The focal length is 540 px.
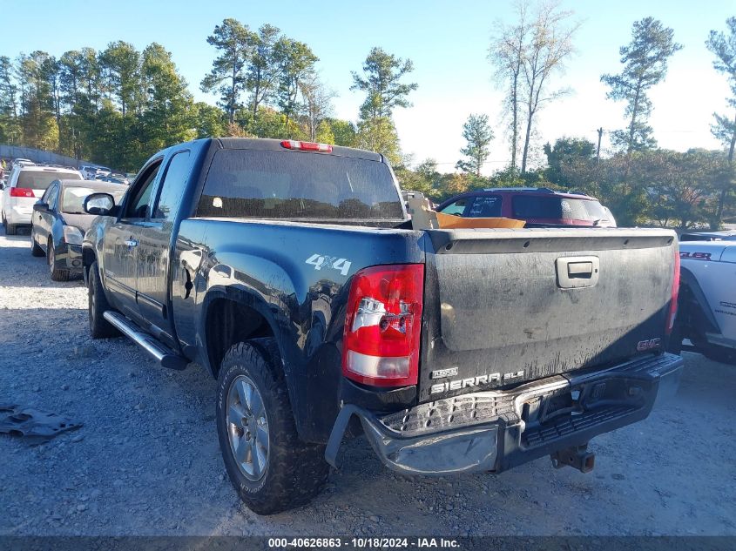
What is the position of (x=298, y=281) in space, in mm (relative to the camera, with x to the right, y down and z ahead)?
(-311, 27, 2434)

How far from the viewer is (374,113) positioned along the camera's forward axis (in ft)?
131

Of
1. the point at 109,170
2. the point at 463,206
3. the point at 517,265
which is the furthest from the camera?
the point at 109,170

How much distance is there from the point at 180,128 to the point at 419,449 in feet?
158

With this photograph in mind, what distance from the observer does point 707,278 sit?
455 cm

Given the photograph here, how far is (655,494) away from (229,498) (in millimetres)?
2459

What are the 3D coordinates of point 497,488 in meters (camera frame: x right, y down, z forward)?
(0.76, 1.25, 3.19)

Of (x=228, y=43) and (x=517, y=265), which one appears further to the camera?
(x=228, y=43)

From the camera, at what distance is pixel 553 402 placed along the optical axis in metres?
2.59

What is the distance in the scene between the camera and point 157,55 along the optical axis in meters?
61.7

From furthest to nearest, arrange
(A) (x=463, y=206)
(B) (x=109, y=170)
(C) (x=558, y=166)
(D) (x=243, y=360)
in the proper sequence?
(B) (x=109, y=170)
(C) (x=558, y=166)
(A) (x=463, y=206)
(D) (x=243, y=360)

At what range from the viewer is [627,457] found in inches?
143

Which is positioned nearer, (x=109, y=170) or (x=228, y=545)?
(x=228, y=545)

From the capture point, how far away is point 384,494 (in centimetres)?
309

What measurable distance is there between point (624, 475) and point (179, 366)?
2938 millimetres

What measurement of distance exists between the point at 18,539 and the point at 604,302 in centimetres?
305

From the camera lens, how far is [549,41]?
116 ft

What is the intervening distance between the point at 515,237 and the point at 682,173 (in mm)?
26604

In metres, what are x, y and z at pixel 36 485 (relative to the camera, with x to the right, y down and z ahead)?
(-1.85, 1.17, 3.04)

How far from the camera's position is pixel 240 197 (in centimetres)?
374

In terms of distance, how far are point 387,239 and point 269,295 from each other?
0.77 m

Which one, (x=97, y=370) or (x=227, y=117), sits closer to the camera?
(x=97, y=370)

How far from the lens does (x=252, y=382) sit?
2762 mm
